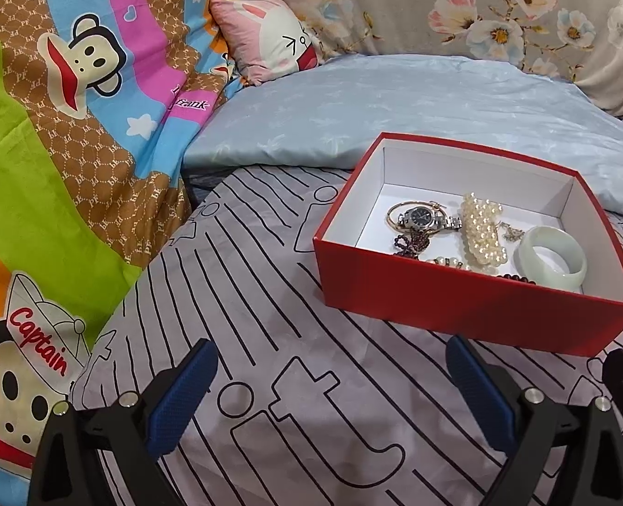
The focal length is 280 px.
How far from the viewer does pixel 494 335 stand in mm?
154

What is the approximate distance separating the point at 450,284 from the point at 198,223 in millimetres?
279

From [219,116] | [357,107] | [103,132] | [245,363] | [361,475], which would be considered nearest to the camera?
[361,475]

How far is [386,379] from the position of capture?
0.526 ft

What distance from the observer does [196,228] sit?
311mm

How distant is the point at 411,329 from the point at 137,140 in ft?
1.58

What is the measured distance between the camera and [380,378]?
0.530 ft

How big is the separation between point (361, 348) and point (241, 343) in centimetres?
8.5

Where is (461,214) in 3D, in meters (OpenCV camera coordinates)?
(0.152, -0.040, 0.259)

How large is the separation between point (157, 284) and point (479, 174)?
349mm

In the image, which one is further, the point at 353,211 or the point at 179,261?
the point at 179,261

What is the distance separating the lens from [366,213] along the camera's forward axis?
10.59 inches

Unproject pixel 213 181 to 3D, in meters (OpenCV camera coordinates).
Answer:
(-0.158, -0.115, 0.427)

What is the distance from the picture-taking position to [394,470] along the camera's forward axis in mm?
120

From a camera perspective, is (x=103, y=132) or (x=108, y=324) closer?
(x=108, y=324)

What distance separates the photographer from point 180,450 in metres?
0.14

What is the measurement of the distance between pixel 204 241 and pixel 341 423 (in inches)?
8.90

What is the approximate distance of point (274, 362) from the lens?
0.591 feet

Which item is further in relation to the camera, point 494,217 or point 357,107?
point 357,107

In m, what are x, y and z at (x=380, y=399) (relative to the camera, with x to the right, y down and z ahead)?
(0.041, 0.089, 0.152)

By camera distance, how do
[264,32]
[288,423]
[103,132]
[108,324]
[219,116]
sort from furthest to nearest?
[264,32]
[219,116]
[103,132]
[108,324]
[288,423]

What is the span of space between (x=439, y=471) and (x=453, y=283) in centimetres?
11.1

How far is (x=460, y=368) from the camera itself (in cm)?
8.7
